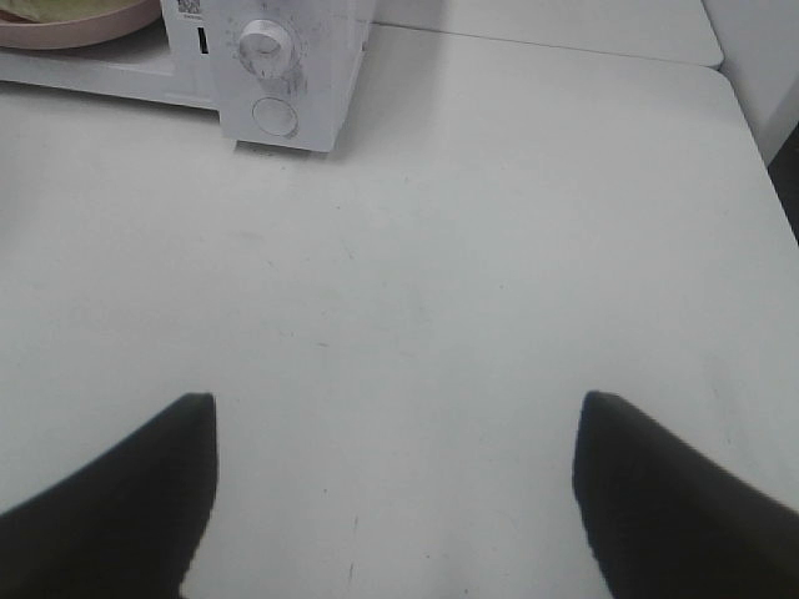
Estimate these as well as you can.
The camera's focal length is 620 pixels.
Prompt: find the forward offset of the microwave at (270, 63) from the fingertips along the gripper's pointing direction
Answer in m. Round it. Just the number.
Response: 0.36

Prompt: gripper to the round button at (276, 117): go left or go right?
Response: left

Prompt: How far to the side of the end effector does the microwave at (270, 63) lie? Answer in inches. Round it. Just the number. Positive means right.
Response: -3

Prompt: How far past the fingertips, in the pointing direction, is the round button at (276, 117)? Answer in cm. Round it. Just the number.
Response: 41

